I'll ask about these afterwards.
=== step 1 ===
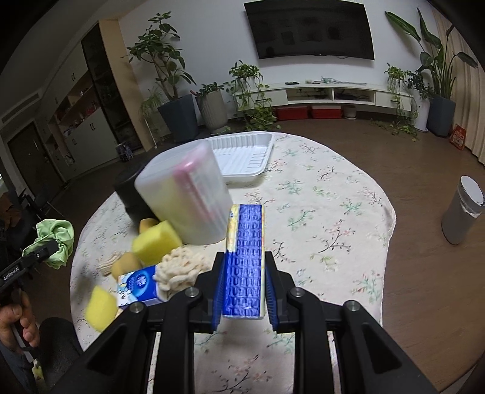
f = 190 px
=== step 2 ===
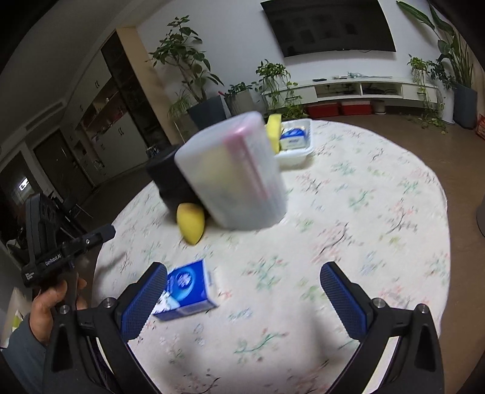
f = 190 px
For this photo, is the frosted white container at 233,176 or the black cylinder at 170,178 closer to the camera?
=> The frosted white container
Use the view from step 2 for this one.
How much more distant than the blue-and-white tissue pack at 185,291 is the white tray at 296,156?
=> Roughly 11.6 centimetres
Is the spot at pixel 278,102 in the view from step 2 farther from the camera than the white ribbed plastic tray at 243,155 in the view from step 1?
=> Yes
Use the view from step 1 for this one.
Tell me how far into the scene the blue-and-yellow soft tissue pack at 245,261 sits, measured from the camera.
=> Roughly 10.5 centimetres
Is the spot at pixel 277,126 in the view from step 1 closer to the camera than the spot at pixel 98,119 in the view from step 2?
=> Yes
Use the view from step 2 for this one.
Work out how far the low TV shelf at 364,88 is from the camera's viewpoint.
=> Roughly 131.5 centimetres
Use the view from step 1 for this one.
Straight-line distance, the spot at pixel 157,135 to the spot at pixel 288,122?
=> Roughly 177.5 centimetres
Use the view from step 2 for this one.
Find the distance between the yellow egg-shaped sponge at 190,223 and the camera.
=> Roughly 24.3 centimetres
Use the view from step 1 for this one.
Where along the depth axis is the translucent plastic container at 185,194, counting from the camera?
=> Roughly 21.3 centimetres
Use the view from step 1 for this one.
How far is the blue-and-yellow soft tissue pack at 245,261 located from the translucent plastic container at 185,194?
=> Roughly 13.7 centimetres
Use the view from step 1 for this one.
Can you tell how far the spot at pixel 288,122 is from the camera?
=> Roughly 179.7 centimetres
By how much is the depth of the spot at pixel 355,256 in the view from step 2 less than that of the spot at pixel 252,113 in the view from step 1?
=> 153.1 centimetres
